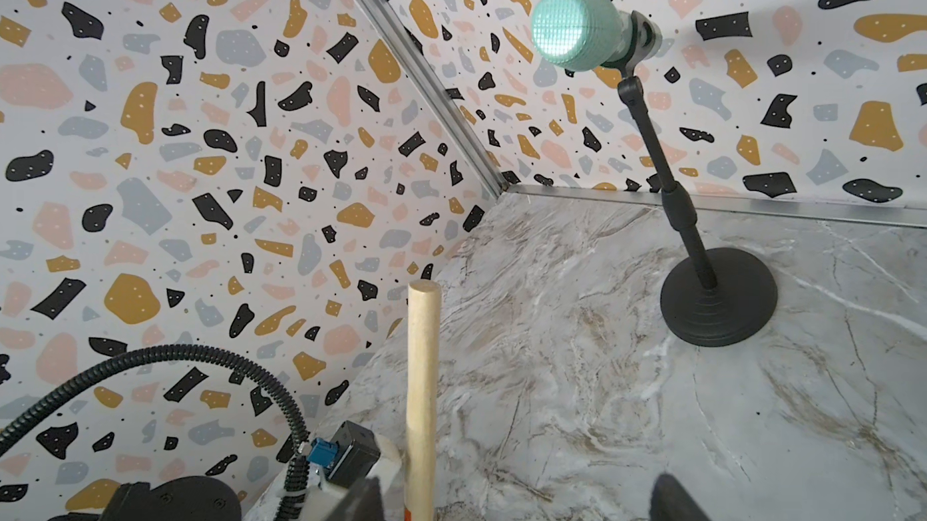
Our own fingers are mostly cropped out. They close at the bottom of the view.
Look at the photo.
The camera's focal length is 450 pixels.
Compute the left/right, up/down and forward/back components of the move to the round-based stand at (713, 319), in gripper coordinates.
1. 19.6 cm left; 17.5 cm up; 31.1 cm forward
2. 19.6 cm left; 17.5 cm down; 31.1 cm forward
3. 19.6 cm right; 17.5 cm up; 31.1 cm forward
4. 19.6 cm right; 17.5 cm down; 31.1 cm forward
4.

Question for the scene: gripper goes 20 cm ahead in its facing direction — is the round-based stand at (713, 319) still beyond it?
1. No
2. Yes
2.

